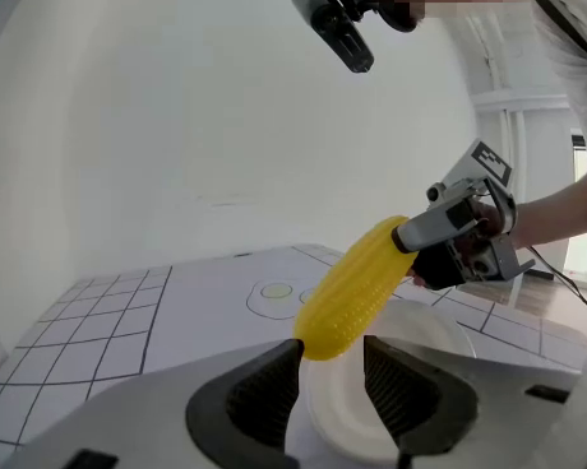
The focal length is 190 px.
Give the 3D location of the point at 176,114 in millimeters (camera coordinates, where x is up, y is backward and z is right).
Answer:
(264, -369, -263)

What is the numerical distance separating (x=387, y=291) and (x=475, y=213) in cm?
11.5

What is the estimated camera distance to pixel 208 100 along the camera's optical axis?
0.393 m

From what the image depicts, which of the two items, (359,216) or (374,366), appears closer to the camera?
(374,366)

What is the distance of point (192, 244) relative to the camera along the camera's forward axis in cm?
42.8

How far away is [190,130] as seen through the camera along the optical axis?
39.1cm

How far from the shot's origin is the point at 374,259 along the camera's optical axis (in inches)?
5.17

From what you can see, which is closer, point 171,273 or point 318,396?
point 318,396

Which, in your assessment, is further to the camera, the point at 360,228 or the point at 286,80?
the point at 360,228

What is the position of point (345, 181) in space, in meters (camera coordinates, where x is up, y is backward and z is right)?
(0.176, -0.602, 0.165)

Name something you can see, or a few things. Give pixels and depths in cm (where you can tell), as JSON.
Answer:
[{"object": "plate", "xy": [337, 414], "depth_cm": 8.1}, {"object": "cob", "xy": [351, 286]}]

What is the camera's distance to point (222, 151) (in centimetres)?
43.1

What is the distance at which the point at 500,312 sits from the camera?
147 mm

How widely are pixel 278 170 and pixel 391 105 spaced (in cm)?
59.1

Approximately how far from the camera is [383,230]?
0.482ft

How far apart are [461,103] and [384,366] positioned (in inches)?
79.25

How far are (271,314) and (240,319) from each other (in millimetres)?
36

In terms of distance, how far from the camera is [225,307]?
0.236 metres
